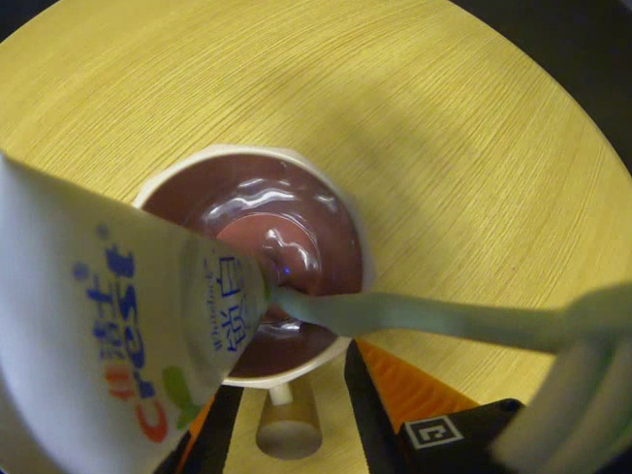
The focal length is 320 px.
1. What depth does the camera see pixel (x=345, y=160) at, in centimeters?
18.5 centimeters or so.
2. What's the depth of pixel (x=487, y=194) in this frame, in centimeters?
Pixel (x=487, y=194) sits about 18.8 centimeters away.
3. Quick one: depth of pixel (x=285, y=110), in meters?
0.186 meters or so.
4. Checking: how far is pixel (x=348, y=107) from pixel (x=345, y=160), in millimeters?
About 45 millimeters, straight-line.
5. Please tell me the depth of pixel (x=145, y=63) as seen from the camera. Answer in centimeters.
Its depth is about 18.3 centimeters.
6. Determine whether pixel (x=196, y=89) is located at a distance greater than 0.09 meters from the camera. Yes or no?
Yes.
